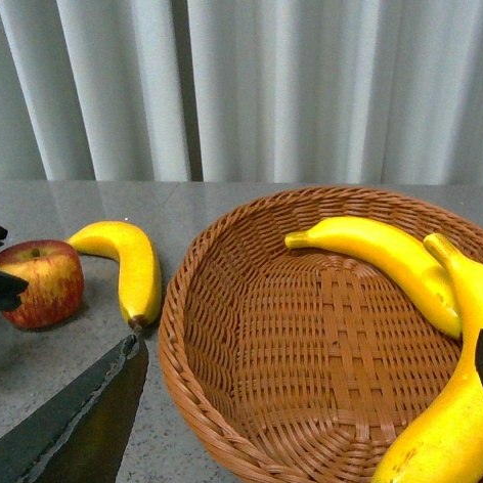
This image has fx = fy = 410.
Sorting the image centre and the curved yellow banana @ [444, 452] by x ascending, which comes first, the object or the centre?

The centre

Looking at this photo's reflection in a mirror, which side of the picture is the curved yellow banana @ [444, 452] on, left or right?

Left

